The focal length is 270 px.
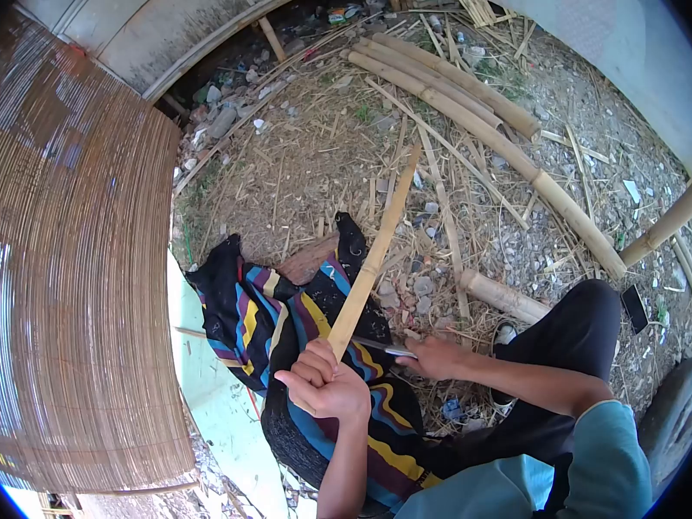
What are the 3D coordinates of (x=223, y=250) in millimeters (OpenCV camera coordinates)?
(-532, -38, 1072)

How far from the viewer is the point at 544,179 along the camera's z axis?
2.188 feet

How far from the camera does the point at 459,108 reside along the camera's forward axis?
2.791 feet

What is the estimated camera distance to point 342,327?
33.8 cm

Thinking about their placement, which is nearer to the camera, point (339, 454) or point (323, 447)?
point (339, 454)

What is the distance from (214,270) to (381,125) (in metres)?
0.940

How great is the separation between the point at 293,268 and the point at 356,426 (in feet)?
2.337

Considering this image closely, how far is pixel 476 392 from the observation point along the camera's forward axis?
66.5 centimetres

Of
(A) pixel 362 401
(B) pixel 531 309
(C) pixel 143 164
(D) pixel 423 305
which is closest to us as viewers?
(A) pixel 362 401

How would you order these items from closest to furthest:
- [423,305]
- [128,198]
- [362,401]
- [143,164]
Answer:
1. [362,401]
2. [423,305]
3. [128,198]
4. [143,164]

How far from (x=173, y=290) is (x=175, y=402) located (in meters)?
0.577

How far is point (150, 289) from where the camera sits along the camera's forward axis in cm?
101.6

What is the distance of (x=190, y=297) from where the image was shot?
1127 millimetres

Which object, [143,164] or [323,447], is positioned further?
[143,164]

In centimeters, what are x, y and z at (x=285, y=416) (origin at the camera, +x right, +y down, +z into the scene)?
(-8.6, 23.2, 33.4)

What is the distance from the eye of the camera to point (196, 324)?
1.065 meters

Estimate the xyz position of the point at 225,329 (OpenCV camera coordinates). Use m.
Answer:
(-0.486, 0.291, 0.973)

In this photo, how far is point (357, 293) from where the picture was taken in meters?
0.383

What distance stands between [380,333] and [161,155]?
150.6 centimetres

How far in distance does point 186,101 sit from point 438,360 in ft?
8.621

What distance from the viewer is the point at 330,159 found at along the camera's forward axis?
1.052 metres

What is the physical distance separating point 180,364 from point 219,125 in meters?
1.374

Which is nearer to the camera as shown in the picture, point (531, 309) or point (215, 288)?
point (531, 309)
